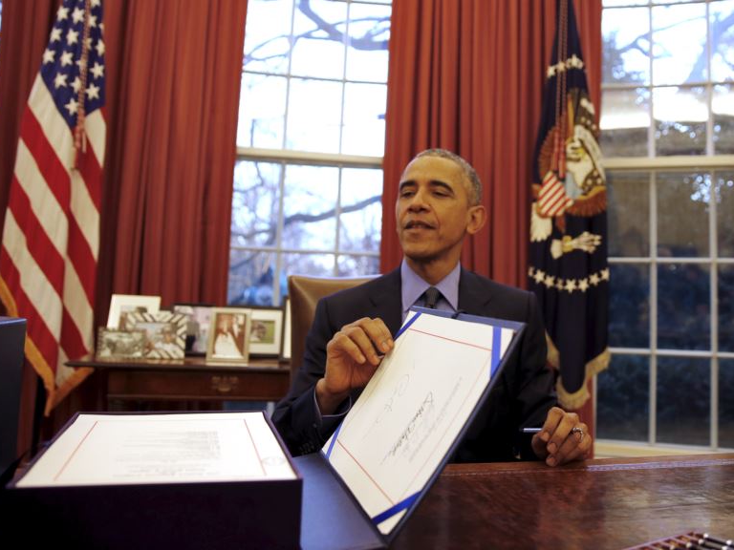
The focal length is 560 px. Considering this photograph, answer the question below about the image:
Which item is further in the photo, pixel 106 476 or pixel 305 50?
pixel 305 50

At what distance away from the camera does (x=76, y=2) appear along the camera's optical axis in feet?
8.97

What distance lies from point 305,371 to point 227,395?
3.48 feet

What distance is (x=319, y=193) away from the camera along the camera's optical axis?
3.35m

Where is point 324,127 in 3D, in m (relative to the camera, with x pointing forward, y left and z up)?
(3.37, 0.25, 0.88)

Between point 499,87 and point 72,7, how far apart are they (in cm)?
216

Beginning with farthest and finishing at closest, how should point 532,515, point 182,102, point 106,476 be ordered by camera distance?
point 182,102, point 532,515, point 106,476

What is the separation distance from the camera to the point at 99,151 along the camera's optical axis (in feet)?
9.04

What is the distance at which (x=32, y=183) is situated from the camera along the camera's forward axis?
2621 millimetres

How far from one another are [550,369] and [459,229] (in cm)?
45

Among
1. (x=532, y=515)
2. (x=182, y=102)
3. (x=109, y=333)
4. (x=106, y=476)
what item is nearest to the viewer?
(x=106, y=476)

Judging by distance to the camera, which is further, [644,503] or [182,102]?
[182,102]

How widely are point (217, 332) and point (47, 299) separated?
769 millimetres

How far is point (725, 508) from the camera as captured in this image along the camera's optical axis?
66 centimetres

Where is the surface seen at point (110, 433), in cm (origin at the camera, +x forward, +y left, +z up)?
(58, 26, -16)

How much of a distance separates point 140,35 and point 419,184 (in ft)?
6.84

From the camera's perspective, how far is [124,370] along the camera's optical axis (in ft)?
7.60

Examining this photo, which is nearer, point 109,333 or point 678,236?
point 109,333

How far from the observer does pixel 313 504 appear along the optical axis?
579mm

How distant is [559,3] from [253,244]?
2.14 meters

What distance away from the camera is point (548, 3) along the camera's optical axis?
3.04 metres

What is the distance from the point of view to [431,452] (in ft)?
1.68

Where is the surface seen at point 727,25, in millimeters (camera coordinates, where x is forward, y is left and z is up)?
(3115, -2067, 1433)
